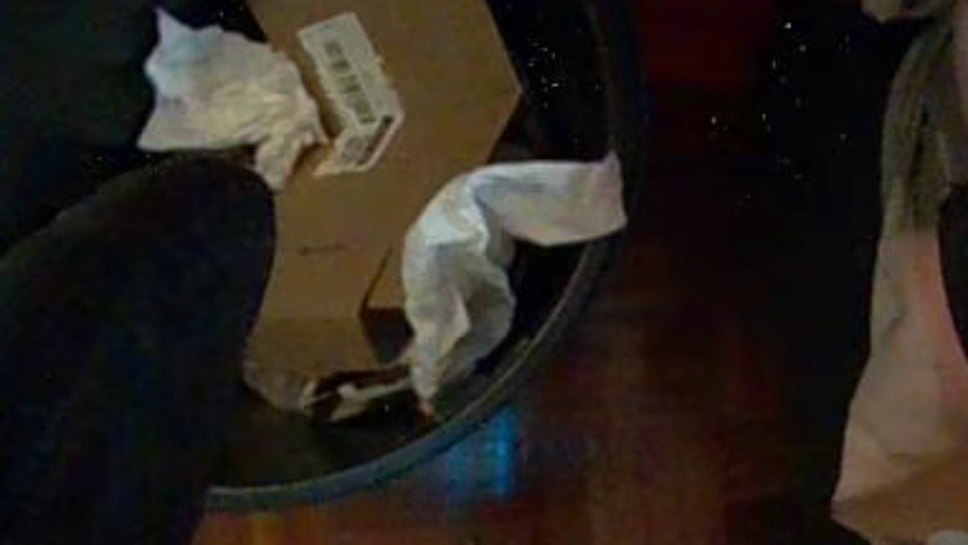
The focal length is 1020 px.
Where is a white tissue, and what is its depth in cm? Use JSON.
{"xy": [226, 89], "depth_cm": 50.8}
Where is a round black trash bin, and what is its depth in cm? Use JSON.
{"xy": [19, 97], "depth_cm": 42.5}
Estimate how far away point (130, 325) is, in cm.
7.2
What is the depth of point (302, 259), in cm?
45.5
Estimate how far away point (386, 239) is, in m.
0.429
